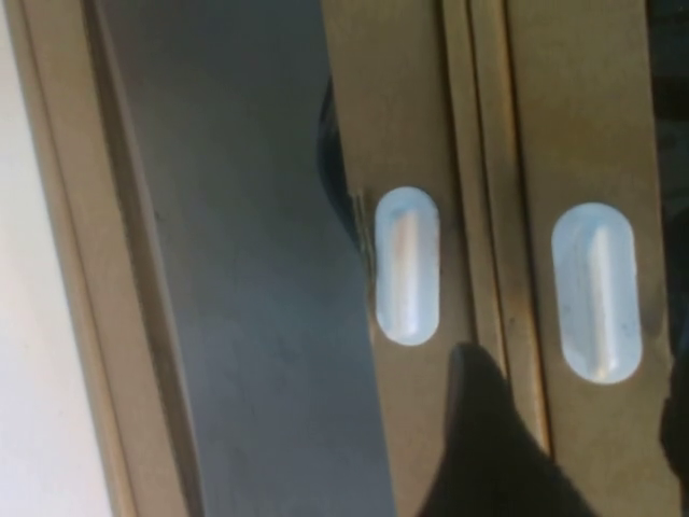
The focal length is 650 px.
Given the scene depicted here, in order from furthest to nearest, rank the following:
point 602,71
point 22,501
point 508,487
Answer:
point 22,501, point 602,71, point 508,487

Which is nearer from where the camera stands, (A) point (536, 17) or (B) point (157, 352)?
(A) point (536, 17)

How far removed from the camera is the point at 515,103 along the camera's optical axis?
13.9 centimetres

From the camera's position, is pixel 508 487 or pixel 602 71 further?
pixel 602 71

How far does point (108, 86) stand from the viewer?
0.202 m

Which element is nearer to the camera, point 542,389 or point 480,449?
point 480,449

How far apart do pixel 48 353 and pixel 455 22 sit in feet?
0.541

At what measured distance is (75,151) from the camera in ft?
0.683

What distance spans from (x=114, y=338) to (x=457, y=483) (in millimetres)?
172

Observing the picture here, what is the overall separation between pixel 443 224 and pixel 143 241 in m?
0.106

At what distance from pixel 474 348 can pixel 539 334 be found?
41 mm

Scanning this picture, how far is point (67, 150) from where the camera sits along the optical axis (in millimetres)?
209

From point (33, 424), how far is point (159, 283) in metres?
0.060

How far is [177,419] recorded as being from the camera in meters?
0.220

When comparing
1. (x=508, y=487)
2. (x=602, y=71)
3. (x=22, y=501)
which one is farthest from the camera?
(x=22, y=501)

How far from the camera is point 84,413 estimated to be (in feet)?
0.746

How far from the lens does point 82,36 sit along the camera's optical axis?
0.198 metres

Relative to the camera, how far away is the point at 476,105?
143mm

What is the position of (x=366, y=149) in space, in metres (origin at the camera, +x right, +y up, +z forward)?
(0.007, 0.028, 0.155)

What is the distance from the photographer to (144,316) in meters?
0.214

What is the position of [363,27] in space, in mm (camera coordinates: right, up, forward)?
(6, 55, 150)

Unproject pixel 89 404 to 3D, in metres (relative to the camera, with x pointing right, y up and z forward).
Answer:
(-0.086, -0.048, 0.228)
